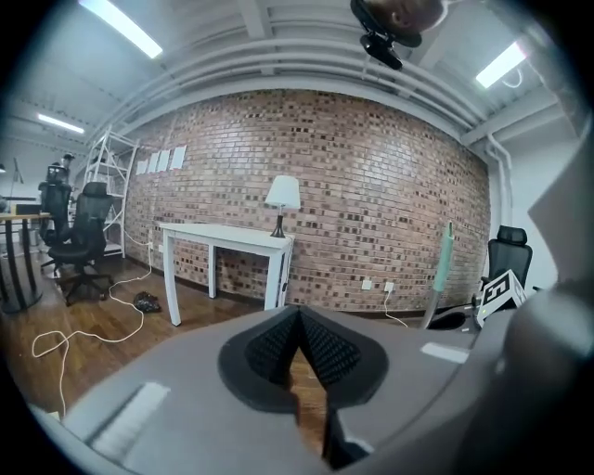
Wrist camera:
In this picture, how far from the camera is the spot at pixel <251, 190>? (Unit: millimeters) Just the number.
1237
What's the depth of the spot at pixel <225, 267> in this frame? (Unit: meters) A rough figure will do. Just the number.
1.30
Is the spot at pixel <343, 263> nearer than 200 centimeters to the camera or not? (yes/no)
yes
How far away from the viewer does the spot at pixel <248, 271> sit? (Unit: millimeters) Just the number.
1285
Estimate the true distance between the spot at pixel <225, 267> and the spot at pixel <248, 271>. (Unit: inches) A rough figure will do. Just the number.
10
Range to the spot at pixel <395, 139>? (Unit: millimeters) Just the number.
1113
